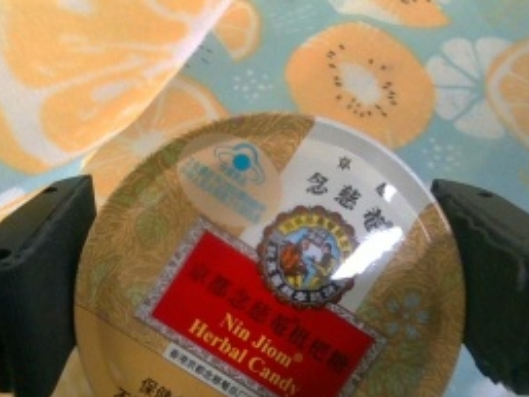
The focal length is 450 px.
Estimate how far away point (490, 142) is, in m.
0.14
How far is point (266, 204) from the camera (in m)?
0.07
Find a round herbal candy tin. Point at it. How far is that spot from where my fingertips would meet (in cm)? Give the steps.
Where the fingertips would meet: pixel (250, 227), depth ≈ 10.8 cm
Round herbal candy tin: pixel (270, 282), depth ≈ 7.0 cm
Ahead = object depth − fingertip depth = 7.0 − 10.8 = -3.8 cm
Right of the fingertips ≈ 0.2 cm
Down from the fingertips ≈ 1.0 cm
Straight-line distance = √(ahead² + right² + down²) = √((-3.8)² + 0.2² + 1.0²) = 3.9 cm
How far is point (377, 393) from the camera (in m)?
0.07
